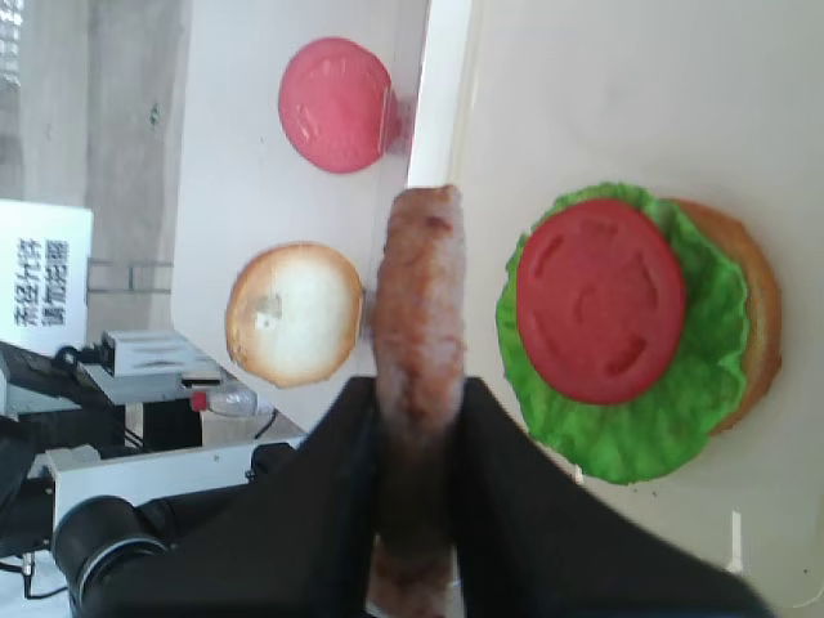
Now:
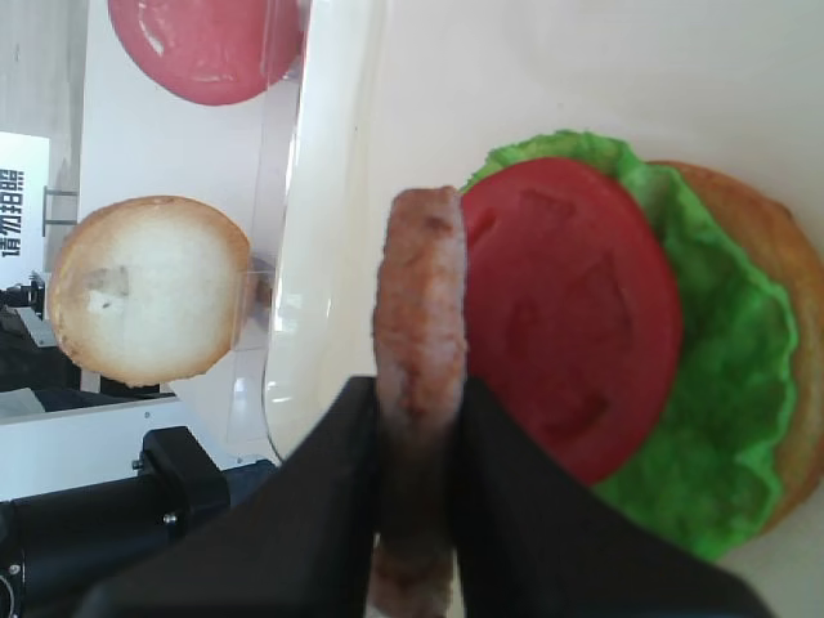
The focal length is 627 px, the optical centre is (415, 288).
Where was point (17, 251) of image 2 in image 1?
[62, 321]
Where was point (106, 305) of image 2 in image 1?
[266, 324]
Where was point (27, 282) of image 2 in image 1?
[99, 342]
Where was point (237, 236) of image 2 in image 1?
[352, 273]
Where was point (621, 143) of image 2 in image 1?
[641, 189]
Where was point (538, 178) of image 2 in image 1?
[592, 212]
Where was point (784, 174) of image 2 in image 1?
[738, 204]
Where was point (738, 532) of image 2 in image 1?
[724, 408]
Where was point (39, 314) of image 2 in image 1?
[110, 371]
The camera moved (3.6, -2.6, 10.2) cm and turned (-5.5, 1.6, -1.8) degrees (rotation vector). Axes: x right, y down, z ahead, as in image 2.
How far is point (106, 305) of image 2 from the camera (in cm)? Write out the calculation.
In image 1: (266, 324)
Lens distortion: small
With the camera's turn undone = (266, 324) rotated by (5.5, -1.6, 1.8) degrees = (247, 259)
Disparity in x = 247 − 106 = 141 px
Pixels from centre = 247 − 415 = -168 px
Depth = (focal length × move right − pixels from centre × move ahead) / disparity = (627 × 3.6 − (-168) × 10.2) / 141 = (2257.2 − (-1713.6)) / 141 = 3970.8 / 141 = 28.2 cm
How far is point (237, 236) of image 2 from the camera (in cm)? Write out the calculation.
In image 1: (352, 273)
Lens distortion: small
With the camera's turn undone = (352, 273) rotated by (5.5, -1.6, 1.8) degrees = (335, 210)
Disparity in x = 335 − 237 = 98 px
Pixels from centre = 335 − 415 = -80 px
Depth = (focal length × move right − pixels from centre × move ahead) / disparity = (627 × 3.6 − (-80) × 10.2) / 98 = (2257.2 − (-816)) / 98 = 3073.2 / 98 = 31.4 cm
